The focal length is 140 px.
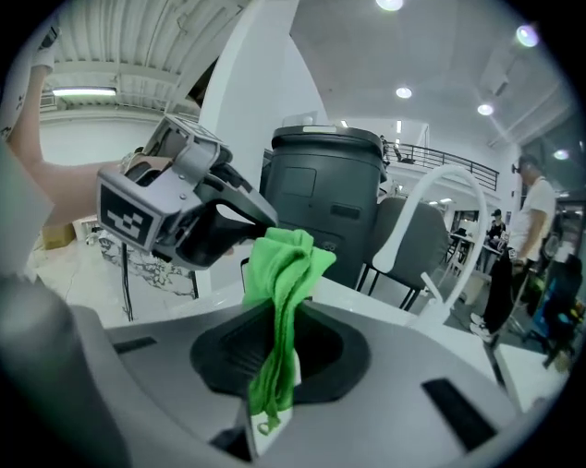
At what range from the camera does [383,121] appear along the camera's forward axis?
12.418 feet

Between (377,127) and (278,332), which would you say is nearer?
(278,332)

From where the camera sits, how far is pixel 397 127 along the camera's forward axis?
3610 millimetres

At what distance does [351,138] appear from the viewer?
429mm

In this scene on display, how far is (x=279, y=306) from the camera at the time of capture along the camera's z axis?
0.096 m

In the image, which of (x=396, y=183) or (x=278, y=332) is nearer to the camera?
(x=278, y=332)

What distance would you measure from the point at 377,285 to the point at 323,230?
100.7 centimetres

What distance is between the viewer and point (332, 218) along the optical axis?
21.90 inches

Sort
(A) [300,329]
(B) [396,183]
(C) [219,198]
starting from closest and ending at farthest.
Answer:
1. (A) [300,329]
2. (C) [219,198]
3. (B) [396,183]

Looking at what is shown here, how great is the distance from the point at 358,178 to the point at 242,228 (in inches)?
20.07

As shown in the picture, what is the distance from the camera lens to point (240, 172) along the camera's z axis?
1.629 feet

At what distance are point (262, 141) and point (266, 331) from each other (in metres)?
0.655

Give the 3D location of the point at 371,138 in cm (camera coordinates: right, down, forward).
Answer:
(28.6, -34.6, 41.0)

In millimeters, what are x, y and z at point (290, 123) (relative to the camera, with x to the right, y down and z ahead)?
(-18, -1504, 1594)

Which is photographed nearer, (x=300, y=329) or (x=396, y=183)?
(x=300, y=329)

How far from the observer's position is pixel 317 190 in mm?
551

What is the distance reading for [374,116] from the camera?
12.229ft

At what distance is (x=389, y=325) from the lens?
5.7cm

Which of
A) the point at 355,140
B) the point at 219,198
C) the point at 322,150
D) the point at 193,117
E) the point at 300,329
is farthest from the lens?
the point at 193,117

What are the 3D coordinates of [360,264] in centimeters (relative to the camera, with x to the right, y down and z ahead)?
(31.4, 14.1, 60.5)

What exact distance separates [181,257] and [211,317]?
0.251ft

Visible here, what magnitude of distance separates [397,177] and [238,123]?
5.498m

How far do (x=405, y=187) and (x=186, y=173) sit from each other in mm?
5711
